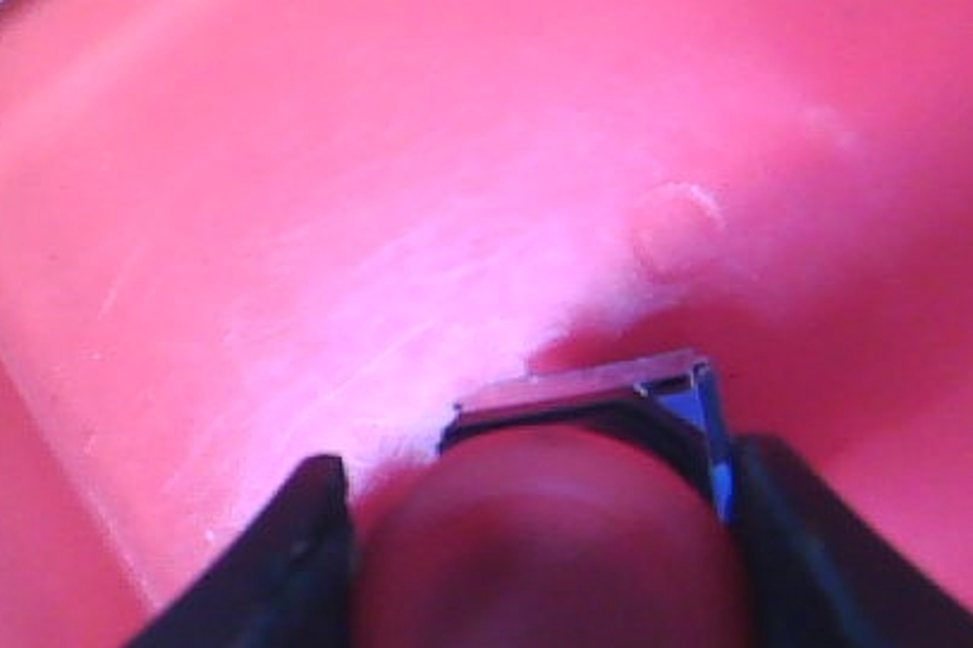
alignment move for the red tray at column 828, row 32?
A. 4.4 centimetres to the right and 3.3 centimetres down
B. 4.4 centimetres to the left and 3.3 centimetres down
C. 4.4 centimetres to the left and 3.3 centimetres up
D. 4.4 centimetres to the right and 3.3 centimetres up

D

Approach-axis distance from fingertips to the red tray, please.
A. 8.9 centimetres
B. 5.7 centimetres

A

